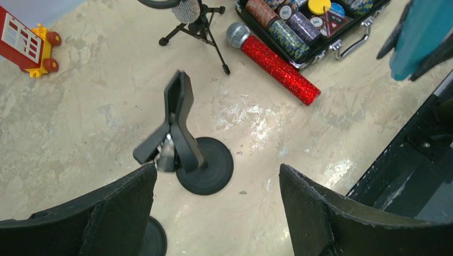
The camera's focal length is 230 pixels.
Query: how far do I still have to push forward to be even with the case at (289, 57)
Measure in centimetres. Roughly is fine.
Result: Measured along the approach axis, the fingertips are short of the case at (289, 57) by 33 cm.
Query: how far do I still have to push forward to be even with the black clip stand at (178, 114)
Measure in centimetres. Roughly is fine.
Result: Measured along the approach axis, the fingertips are short of the black clip stand at (178, 114) by 4 cm.
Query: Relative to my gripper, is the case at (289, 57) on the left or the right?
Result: The lateral correction needed for the case at (289, 57) is to the right.
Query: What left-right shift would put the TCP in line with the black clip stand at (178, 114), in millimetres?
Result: I need to move sideways to line up with the black clip stand at (178, 114), and the move is 31 mm to the left.
